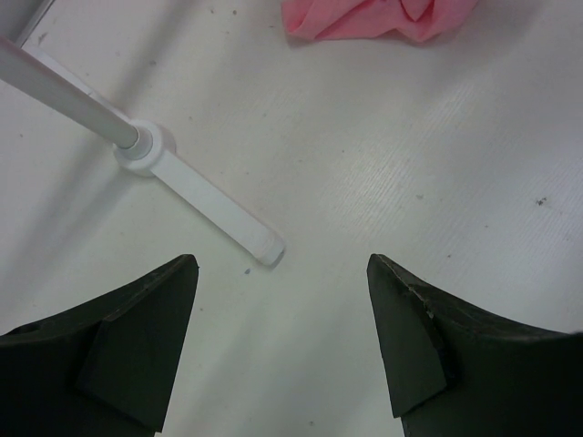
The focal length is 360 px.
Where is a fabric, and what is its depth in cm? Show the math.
Location: (308, 18)
Edges: (283, 20), (464, 20)
Apparent span = 464 - 283 = 181 px
Real span: about 17.4 cm
Depth = focal length * real span / apparent span = 360 * 17.4 / 181 = 34.6 cm
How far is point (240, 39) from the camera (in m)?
0.385
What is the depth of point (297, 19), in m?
0.359
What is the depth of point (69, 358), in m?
0.067
